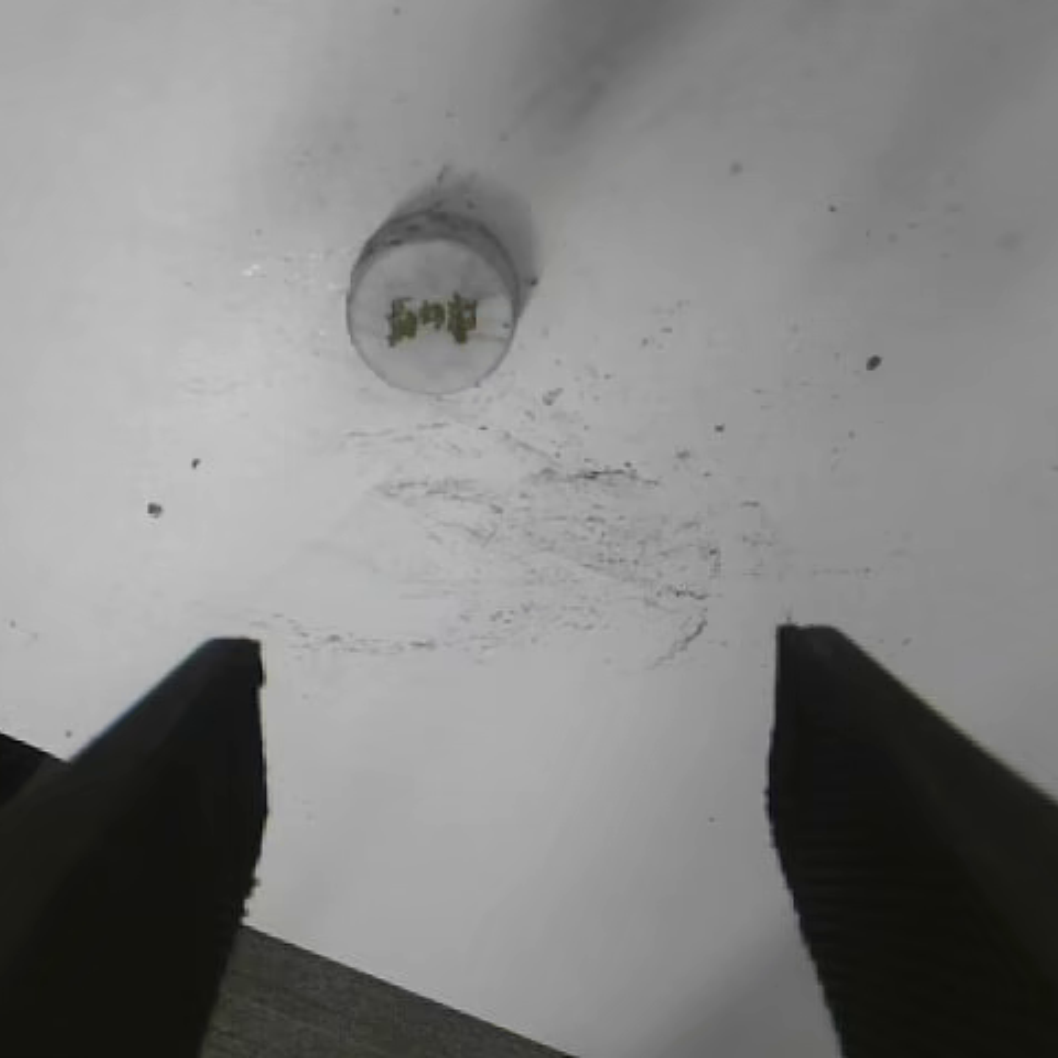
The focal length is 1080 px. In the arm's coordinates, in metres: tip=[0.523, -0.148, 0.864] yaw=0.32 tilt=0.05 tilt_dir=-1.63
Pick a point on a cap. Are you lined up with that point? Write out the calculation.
Cap: pixel (433, 307)
Spot straight below the gripper: (525, 400)
Error right in the picture ≈ -0.016 m
Error up in the picture ≈ 0.022 m
Picture right, in the arm's axes = (cos(yaw), sin(yaw)) = (cos(0.32), sin(0.32)) = (0.949, 0.315)
Picture up, in the arm's axes = (-sin(yaw), cos(yaw)) = (-0.315, 0.949)
Move = error right · picture right + error up · picture up = -0.016 · (0.949, 0.315) + 0.022 · (-0.315, 0.949) = (-0.022, 0.016) m
Target = tip + move = (0.523, -0.148) + (-0.022, 0.016) = (0.501, -0.132) m
Distance to move = √((-0.022)² + 0.016²) = 0.027 m
Lined up (within 0.02 m)? 0.027 ≥ 0.02, so no
